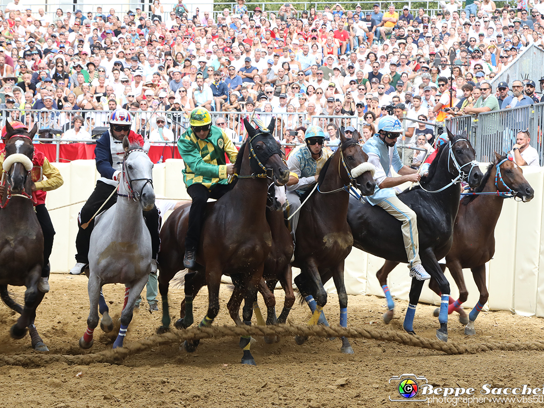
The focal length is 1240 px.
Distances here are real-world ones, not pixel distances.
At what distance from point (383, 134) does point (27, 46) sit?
108 feet

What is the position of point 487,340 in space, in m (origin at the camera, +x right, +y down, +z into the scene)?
(2.88, 1.83, 16.65)

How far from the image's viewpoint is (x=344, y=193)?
49.2 feet

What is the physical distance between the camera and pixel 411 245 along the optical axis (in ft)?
52.6

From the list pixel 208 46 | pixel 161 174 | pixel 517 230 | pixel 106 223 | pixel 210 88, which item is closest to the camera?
pixel 106 223

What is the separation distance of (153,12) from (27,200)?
41.5 metres

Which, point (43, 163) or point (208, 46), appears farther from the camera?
point (208, 46)

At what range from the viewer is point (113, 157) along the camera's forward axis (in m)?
15.2

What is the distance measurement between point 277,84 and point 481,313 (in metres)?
17.4

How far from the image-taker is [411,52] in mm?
40663

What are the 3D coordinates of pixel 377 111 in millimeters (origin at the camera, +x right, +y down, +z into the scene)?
(2593, -2257, 30506)

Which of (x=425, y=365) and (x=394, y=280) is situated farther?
(x=394, y=280)

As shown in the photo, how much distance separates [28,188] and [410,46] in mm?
28810

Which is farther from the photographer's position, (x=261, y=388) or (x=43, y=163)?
(x=43, y=163)

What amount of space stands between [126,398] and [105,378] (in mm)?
1168

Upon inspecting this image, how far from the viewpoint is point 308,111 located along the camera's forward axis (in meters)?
30.0

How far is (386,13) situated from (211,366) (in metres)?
35.6

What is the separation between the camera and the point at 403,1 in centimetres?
4876

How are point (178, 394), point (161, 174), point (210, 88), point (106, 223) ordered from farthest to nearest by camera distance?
1. point (210, 88)
2. point (161, 174)
3. point (106, 223)
4. point (178, 394)

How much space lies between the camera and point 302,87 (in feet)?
118

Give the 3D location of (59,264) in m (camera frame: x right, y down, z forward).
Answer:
(-4.42, 1.26, 25.81)

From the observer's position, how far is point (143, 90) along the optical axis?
3697cm

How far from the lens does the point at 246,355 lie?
13.4m
